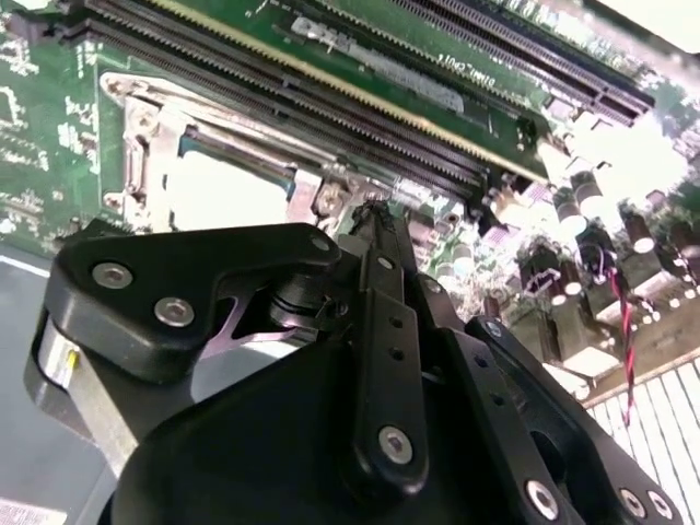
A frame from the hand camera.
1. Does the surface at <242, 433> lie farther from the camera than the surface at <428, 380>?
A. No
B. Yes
A
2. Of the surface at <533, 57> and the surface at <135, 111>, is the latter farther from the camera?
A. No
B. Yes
B
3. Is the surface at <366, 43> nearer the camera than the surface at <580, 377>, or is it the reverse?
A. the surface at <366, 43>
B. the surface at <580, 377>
A
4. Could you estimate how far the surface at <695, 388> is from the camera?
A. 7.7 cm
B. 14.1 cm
B
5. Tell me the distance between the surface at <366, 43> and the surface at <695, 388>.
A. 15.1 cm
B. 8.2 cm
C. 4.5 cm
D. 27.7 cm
A
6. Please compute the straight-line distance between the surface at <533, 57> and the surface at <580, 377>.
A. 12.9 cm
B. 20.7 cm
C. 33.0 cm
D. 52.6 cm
A
